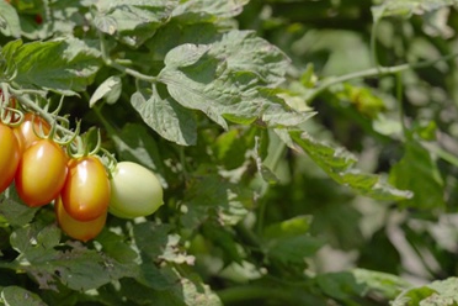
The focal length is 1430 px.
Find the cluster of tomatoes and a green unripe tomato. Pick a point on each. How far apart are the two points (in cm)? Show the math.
Cluster of tomatoes: pixel (46, 167), depth ≈ 74.3 cm
Green unripe tomato: pixel (134, 191), depth ≈ 77.4 cm
Offset in the image plane ≈ 4.8 cm
Depth offset = 77.4 − 74.3 = 3.1 cm
Total distance = √(offset in the image plane² + depth offset²) = √(4.8² + 3.1²) = 5.7 cm
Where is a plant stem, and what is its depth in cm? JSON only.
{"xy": [384, 72], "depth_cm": 96.5}
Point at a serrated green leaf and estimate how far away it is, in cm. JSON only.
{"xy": [342, 167], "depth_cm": 82.8}
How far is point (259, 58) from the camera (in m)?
0.824
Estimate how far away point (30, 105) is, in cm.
76.9
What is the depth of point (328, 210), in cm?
122.0
